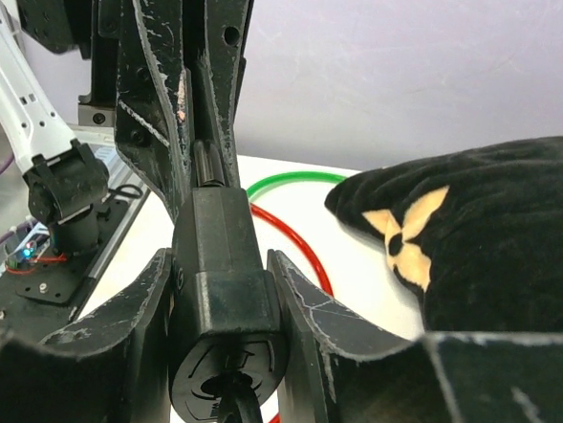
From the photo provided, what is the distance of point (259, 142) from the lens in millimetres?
773

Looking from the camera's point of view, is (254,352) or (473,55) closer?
(254,352)

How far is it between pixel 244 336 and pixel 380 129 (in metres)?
0.69

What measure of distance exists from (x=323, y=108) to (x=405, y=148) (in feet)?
0.53

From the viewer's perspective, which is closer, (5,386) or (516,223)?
(5,386)

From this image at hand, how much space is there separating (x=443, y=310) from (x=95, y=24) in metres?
0.40

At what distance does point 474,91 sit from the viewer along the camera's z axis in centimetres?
67.9

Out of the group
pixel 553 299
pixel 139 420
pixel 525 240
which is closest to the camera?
pixel 139 420

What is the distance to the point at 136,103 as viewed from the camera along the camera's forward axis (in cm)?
18.3

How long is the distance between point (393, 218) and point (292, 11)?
341mm

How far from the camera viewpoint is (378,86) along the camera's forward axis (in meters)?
0.69

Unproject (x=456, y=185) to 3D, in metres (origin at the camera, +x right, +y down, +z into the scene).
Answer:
(0.190, -0.029, 0.481)

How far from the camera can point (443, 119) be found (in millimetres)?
712

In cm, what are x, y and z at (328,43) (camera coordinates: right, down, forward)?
(7.0, -26.0, 65.1)

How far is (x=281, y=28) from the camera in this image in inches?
25.24

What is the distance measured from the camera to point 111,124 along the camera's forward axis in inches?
7.74

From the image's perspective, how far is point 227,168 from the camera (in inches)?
5.84

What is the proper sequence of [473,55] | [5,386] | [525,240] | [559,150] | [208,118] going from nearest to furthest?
[5,386]
[208,118]
[525,240]
[559,150]
[473,55]

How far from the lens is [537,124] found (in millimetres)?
705

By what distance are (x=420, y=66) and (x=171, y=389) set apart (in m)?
0.66

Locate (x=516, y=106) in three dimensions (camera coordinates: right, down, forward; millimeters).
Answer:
(363, -164, 690)

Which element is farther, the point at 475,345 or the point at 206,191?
the point at 206,191

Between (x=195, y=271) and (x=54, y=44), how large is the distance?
24.5 cm
